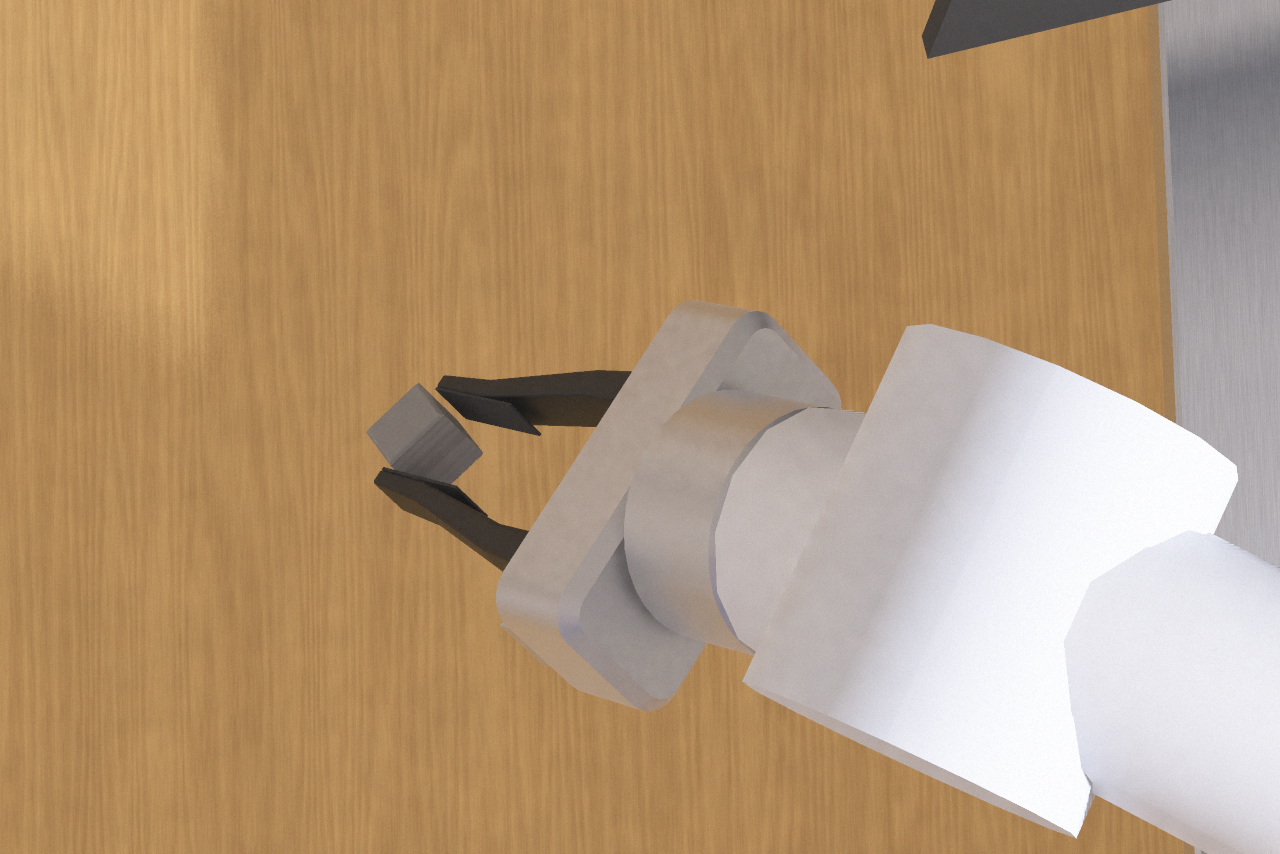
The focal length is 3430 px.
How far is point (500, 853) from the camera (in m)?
1.885
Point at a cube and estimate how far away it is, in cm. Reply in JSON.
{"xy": [424, 438], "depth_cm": 110.0}
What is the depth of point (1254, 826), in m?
0.870
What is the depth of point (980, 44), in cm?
114.6
